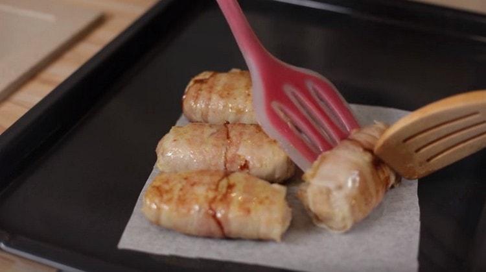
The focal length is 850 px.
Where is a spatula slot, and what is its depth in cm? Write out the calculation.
Location: (440, 126)
Opposite edges: (402, 141), (478, 112)
Apparent size = √((478 - 402)² + (141 - 112)²) = 81 px
Actual size ≈ 4.5 cm
Distance = focal length · actual size / apparent size = 850 · 4.5 / 81 = 47.2 cm
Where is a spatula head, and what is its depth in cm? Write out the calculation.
Location: (299, 111)
Opposite edges: (250, 67), (335, 145)
Apparent size = √((335 - 250)² + (145 - 67)²) = 115 px
Actual size ≈ 7.1 cm
Distance = focal length · actual size / apparent size = 850 · 7.1 / 115 = 52.5 cm
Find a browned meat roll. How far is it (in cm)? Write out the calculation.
Location: (218, 205)
Opposite edges: (144, 197), (289, 213)
Apparent size = √((289 - 144)² + (213 - 197)²) = 146 px
Actual size ≈ 8.2 cm
Distance = focal length · actual size / apparent size = 850 · 8.2 / 146 = 47.7 cm
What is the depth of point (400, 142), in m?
0.478
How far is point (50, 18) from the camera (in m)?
0.677
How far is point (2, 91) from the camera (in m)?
0.582
